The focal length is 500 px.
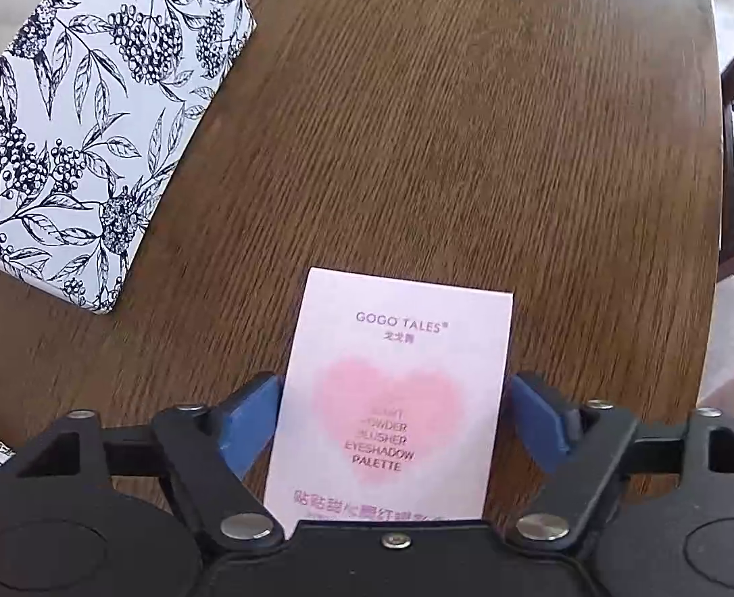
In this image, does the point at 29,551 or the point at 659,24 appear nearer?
the point at 29,551

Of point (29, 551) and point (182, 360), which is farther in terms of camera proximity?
point (182, 360)

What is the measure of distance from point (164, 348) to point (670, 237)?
0.658 feet

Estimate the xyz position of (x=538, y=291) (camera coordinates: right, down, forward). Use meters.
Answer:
(0.060, -0.002, 0.170)

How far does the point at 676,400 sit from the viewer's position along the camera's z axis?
0.15 meters

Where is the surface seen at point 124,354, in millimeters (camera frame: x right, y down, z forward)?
(-100, 24, 190)

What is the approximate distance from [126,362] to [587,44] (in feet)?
0.79

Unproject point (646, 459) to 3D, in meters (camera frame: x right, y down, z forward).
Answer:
(0.054, 0.033, 0.085)

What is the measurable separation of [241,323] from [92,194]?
0.07 m

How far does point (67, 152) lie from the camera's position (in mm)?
141

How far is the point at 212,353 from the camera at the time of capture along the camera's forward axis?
0.603 ft

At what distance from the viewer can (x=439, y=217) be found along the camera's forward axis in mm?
182

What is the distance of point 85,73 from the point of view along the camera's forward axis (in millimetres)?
136

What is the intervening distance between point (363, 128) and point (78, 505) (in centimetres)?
17.3

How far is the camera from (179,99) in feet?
0.62

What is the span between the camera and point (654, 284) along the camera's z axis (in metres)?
0.16

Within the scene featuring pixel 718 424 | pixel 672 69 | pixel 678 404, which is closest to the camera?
pixel 718 424

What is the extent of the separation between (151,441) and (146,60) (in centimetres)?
14.1

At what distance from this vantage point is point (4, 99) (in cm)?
11.0

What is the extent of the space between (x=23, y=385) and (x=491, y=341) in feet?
0.68

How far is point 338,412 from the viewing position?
15.3cm

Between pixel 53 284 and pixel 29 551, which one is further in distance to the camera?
pixel 53 284

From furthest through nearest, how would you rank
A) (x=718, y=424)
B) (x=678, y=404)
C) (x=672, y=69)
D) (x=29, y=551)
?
(x=672, y=69)
(x=678, y=404)
(x=718, y=424)
(x=29, y=551)
